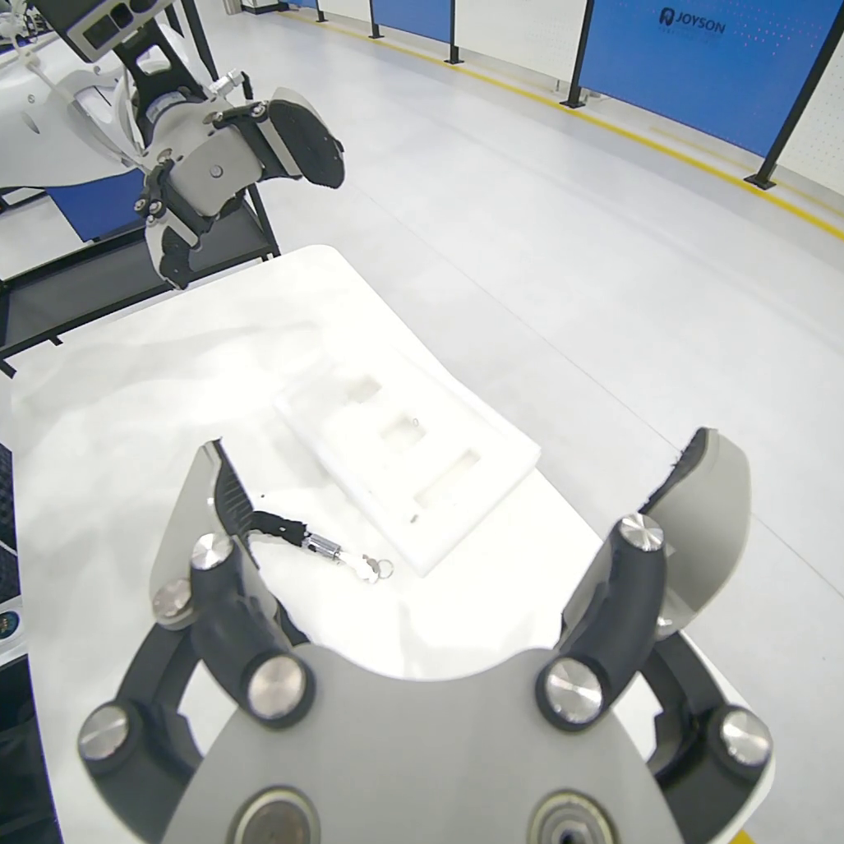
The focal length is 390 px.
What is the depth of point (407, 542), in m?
0.416
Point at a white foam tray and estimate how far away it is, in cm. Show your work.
Position in the image: (414, 459)
Edges: (345, 494), (459, 384)
Apparent size = √((459 − 345)² + (494 − 384)²) = 158 px
Actual size ≈ 20.7 cm
Distance = focal length × actual size ÷ apparent size = 390 × 20.7 ÷ 158 = 51.1 cm
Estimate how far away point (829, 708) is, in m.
0.792
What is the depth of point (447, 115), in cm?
250.7
